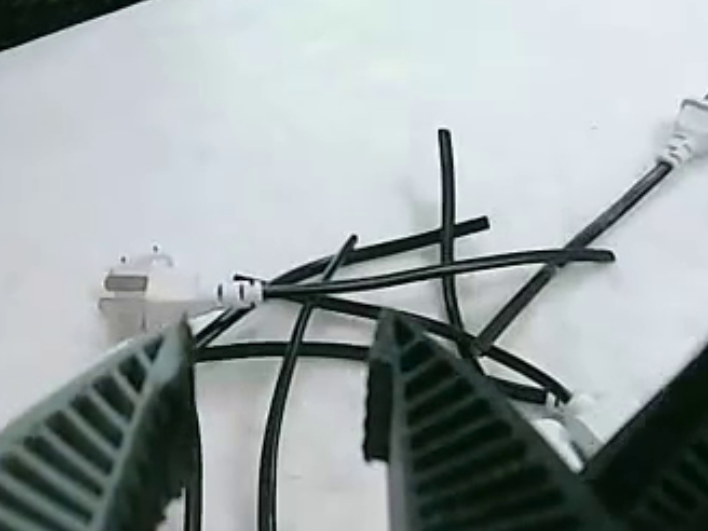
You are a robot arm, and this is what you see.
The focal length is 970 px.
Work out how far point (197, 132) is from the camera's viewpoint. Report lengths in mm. ~432 mm.
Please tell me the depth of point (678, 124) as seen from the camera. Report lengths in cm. ~41 cm.
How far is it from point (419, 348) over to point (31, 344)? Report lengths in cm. ~26 cm.
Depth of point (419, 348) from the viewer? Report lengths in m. ~0.13 m.
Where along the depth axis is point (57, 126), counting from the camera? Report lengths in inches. ~17 in.
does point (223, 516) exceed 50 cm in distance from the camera No.
